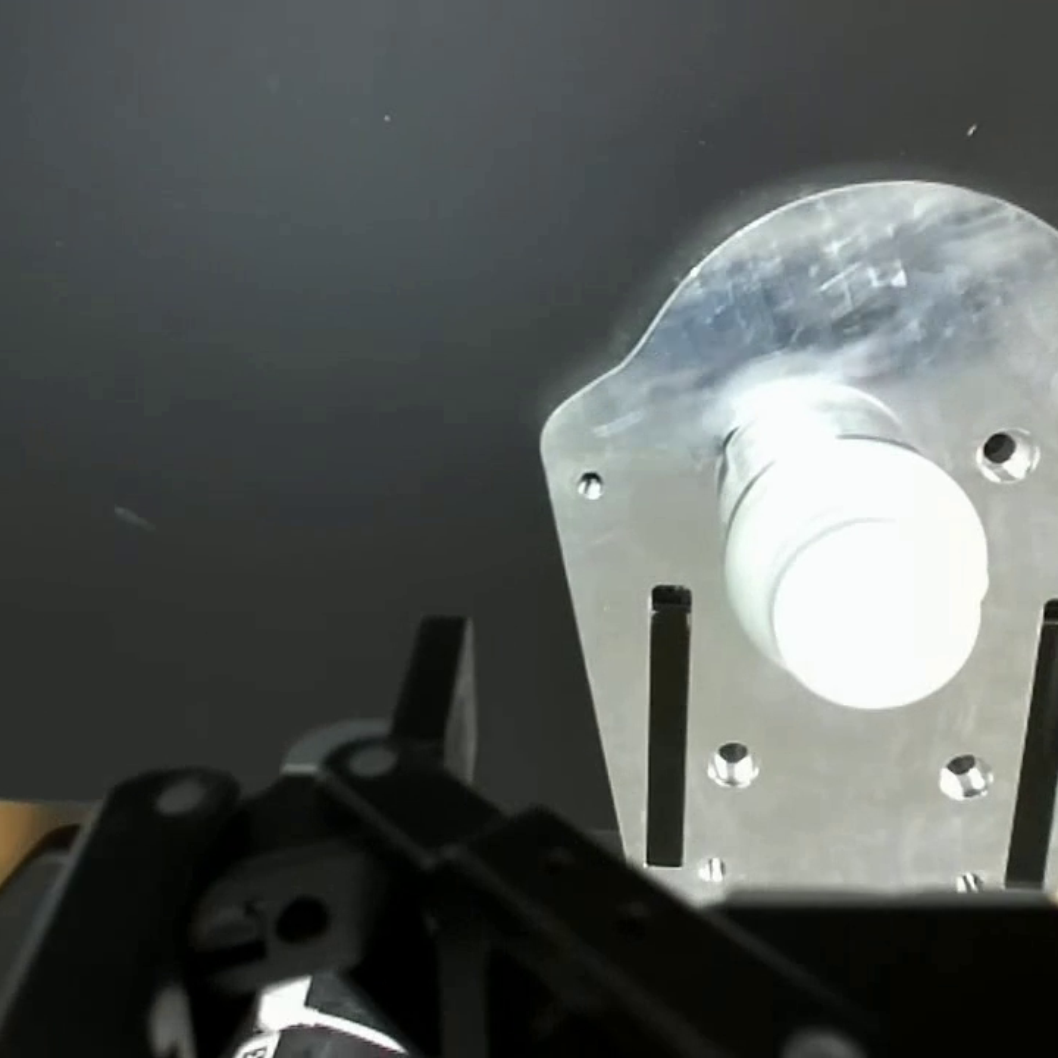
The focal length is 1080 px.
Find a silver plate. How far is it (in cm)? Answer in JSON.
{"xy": [904, 291], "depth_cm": 28.3}
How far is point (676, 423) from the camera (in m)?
0.300
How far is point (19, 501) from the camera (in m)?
0.348
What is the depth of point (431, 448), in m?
0.327
